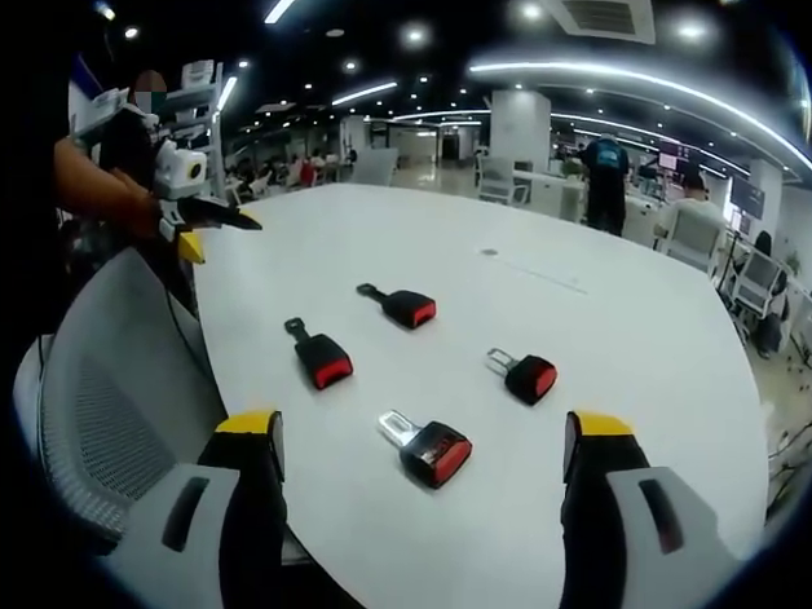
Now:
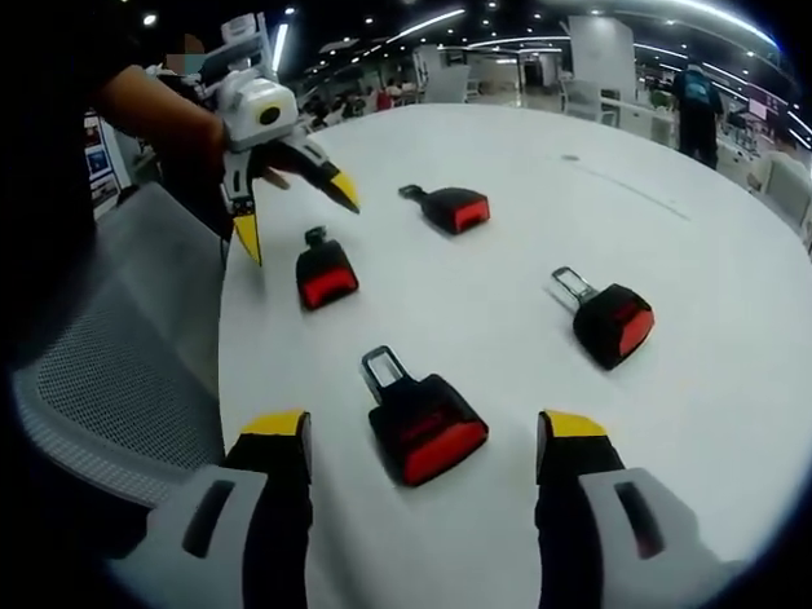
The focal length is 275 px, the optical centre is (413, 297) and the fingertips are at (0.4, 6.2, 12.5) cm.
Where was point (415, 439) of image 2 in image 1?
[434, 457]
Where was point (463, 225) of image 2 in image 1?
[418, 322]
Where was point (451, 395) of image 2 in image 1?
[447, 429]
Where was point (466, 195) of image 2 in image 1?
[418, 299]
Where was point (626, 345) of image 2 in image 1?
[540, 390]
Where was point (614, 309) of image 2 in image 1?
[531, 370]
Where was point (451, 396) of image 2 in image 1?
[447, 430]
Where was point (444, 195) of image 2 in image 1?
[400, 298]
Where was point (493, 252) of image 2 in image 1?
[441, 341]
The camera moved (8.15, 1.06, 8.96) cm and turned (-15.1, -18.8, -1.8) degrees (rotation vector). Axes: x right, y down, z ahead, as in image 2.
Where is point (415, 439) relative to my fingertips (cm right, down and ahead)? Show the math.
In image 1: (434, 457)
Lens distortion: noticeable, but triangulation still works here
With the camera's turn undone = (434, 457) rotated by (15.1, 18.8, 1.8) degrees = (519, 381)
Shift in x = 519 − 415 = 104 px
Pixels from centre = 519 − 413 = 106 px
Depth = (focal length × move right − pixels from centre × move ahead) ÷ shift = (275 × 8.15 − 106 × 8.96) ÷ 104 = (2241.25 − 949.76) ÷ 104 = 1291.49 ÷ 104 = 12.4 cm
Right of the camera ≈ 0.1 cm
Down from the camera ≈ 7.1 cm
Offset = (right, down, depth) − fingertips = (0.1, 7.1, 12.4) − (0.4, 6.2, 12.5) = (-0.3, 0.9, -0.1) cm
Between the fingers? yes
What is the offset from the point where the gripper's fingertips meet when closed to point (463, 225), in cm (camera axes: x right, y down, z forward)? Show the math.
In image 1: (418, 322)
Lens distortion: small
With the camera's turn undone = (418, 322) rotated by (15.1, 18.8, 1.8) degrees = (514, 249)
Shift in x = 514 − 463 = 51 px
Pixels from centre = 514 − 413 = 101 px
Depth = (focal length × move right − pixels from centre × move ahead) ÷ shift = (275 × 8.15 − 101 × 8.96) ÷ 51 = (2241.25 − 904.96) ÷ 51 = 1336.29 ÷ 51 = 26.2 cm
Right of the camera ≈ 4.9 cm
Down from the camera ≈ -7.1 cm
Offset = (right, down, depth) − fingertips = (4.9, -7.1, 26.2) − (0.4, 6.2, 12.5) = (4.5, -13.3, 13.7) cm
Between the fingers? no
